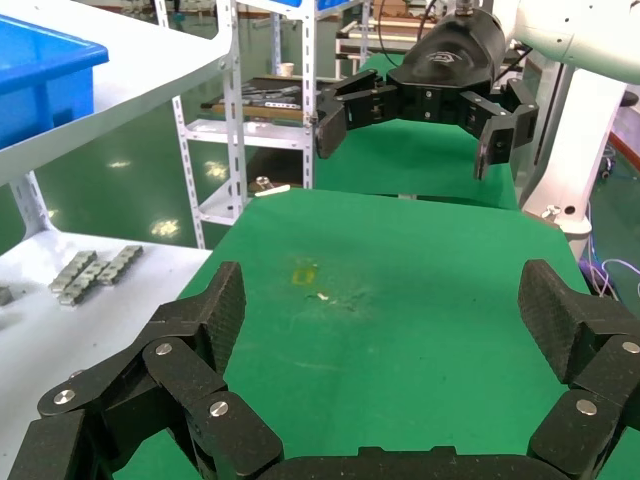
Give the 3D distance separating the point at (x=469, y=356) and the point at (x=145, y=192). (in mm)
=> 2349
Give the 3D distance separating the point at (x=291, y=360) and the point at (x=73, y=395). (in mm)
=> 431
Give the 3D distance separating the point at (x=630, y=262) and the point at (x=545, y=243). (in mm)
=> 1896
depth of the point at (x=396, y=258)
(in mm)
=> 698
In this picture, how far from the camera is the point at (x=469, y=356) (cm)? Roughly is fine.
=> 52
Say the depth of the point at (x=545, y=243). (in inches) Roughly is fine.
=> 29
